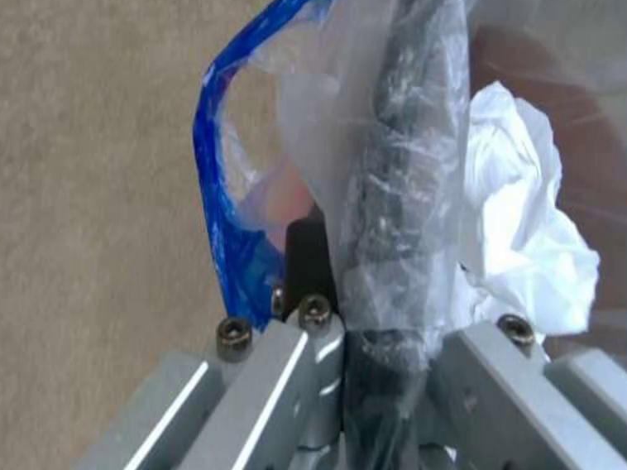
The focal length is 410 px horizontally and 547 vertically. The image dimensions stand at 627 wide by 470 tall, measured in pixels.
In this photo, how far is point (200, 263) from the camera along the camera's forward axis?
43.9cm

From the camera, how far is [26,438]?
37.5 centimetres

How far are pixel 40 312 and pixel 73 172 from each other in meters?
0.109

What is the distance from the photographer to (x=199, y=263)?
0.439 meters

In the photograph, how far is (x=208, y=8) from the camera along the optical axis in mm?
474

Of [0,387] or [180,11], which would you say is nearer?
[0,387]

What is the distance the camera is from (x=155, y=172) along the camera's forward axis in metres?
0.438

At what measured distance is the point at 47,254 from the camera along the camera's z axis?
0.397 meters

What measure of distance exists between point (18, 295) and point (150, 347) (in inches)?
5.08

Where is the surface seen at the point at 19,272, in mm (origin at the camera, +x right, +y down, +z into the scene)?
(-288, 28, 388)

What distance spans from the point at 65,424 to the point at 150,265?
5.33 inches

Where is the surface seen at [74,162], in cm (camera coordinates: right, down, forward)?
(-25.0, -5.7, 41.3)

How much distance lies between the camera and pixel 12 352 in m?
0.379

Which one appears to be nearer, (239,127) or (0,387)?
(0,387)

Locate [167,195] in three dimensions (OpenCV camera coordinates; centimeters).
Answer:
(-16.0, -3.3, 43.9)

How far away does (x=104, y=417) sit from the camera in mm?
395

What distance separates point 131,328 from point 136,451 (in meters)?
0.379

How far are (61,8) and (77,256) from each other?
0.205m

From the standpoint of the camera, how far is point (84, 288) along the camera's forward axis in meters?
0.404

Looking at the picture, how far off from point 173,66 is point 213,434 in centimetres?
44.6
